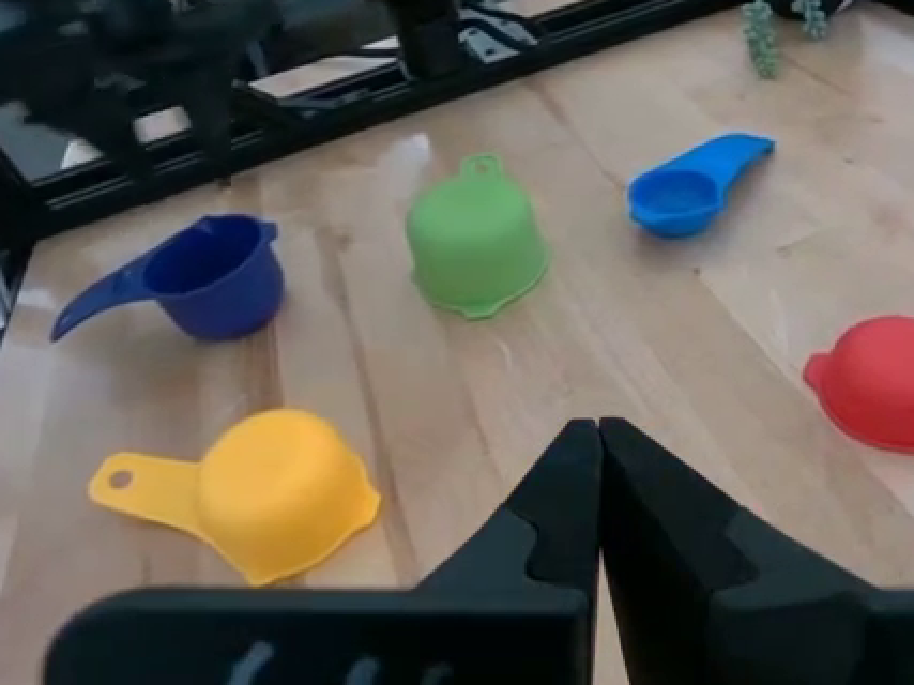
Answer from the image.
Side to side, the width of the green cup is about 3 inches.
Looking through the camera, the yellow handle at <144, 484> is about 13 inches away.
The distance from the camera to the green cup is 15 inches.
